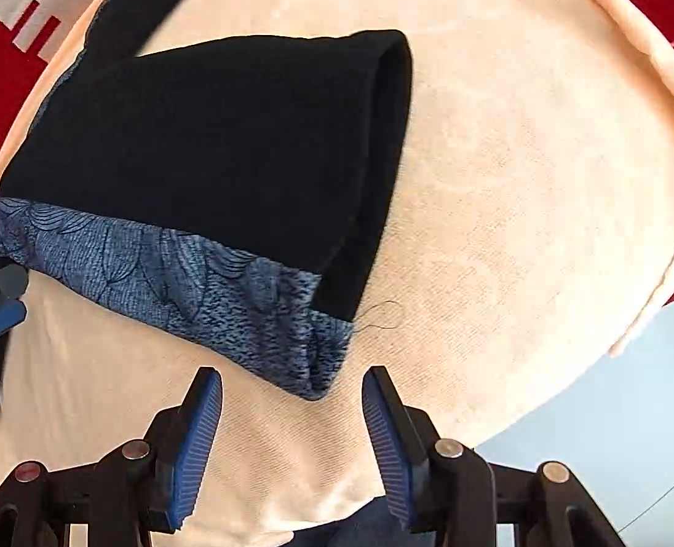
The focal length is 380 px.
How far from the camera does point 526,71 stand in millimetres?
159

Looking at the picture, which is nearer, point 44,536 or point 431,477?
point 44,536

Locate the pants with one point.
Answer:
(226,152)

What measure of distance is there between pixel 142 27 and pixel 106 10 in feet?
0.230

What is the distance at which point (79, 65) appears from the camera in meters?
0.261

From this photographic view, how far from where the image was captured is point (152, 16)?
0.236 m

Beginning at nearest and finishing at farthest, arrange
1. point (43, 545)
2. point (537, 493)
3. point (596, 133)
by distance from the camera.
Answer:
point (43, 545) < point (537, 493) < point (596, 133)

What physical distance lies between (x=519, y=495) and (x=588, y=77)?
0.199 m

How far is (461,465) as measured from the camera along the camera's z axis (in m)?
0.070

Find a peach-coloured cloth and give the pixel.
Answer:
(515, 182)

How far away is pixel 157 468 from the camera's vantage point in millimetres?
65

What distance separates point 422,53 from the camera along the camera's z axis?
0.573 ft

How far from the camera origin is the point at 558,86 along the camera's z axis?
15.4 cm

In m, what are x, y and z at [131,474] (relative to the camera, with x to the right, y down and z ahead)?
(-0.041, 0.042, 0.061)

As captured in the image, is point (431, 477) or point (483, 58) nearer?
point (431, 477)

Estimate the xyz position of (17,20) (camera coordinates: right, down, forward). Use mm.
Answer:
(-344, -289, 230)

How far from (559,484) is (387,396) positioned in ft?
0.172

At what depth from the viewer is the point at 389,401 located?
0.314 ft

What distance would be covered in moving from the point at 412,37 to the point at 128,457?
0.727ft

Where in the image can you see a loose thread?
(386, 318)
